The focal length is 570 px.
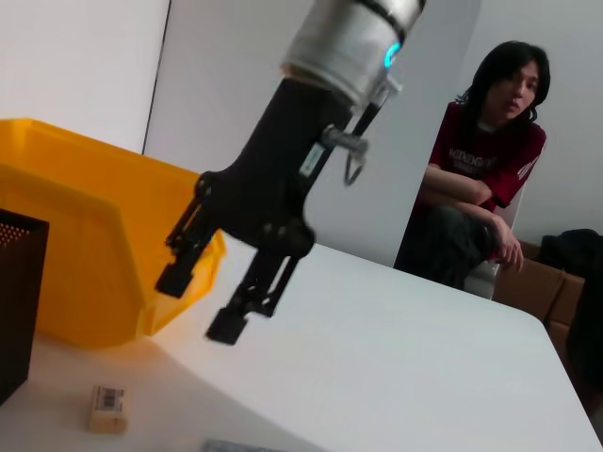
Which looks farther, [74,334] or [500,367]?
[500,367]

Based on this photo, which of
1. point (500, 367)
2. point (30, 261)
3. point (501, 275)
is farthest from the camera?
point (501, 275)

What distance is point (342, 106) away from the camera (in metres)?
0.295

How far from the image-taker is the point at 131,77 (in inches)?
29.92

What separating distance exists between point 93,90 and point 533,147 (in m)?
1.392

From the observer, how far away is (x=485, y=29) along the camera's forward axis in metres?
2.670

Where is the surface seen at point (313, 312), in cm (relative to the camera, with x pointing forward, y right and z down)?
(58.6, 1.8, 8.5)

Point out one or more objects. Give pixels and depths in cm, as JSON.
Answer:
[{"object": "seated person", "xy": [481, 180], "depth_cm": 177.2}, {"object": "eraser", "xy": [109, 410], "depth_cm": 35.0}]

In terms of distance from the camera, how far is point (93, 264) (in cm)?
39.6

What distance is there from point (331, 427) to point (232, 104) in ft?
1.747

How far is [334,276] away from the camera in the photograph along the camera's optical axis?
0.699 metres

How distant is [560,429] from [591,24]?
259.5 centimetres

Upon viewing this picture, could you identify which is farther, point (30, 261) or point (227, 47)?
point (227, 47)

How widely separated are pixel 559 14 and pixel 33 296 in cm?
280.1

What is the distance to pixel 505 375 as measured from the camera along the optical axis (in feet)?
1.847

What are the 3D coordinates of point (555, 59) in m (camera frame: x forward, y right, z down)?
(2.655, 1.191, -0.775)

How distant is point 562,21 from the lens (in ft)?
8.529

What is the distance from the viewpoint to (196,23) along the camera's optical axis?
80.1 cm
